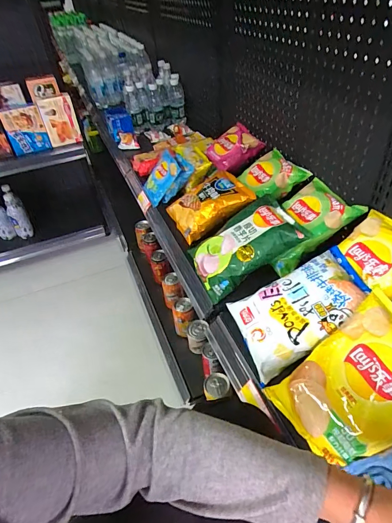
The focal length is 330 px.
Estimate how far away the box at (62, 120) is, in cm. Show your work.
Opposite edges: (51, 97), (67, 145)
True size ≈ 17.9 cm
Apparent size = √((67 - 51)² + (145 - 97)²) = 51 px
Distance from the camera = focal length · true size / apparent size = 330 · 17.9 / 51 = 115.8 cm
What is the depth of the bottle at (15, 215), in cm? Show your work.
Opposite edges: (4, 184), (27, 239)
True size ≈ 24.5 cm
Apparent size = √((27 - 4)² + (239 - 184)²) = 60 px
Distance from the camera = focal length · true size / apparent size = 330 · 24.5 / 60 = 134.8 cm
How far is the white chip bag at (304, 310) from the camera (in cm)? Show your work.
Opposite edges: (248, 350), (362, 291)
True size ≈ 22.0 cm
Apparent size = √((362 - 248)² + (350 - 291)²) = 128 px
Distance from the camera = focal length · true size / apparent size = 330 · 22.0 / 128 = 56.7 cm
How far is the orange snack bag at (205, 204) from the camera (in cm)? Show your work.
Opposite edges: (177, 228), (241, 182)
True size ≈ 19.8 cm
Apparent size = √((241 - 177)² + (228 - 182)²) = 79 px
Distance from the camera = focal length · true size / apparent size = 330 · 19.8 / 79 = 82.7 cm
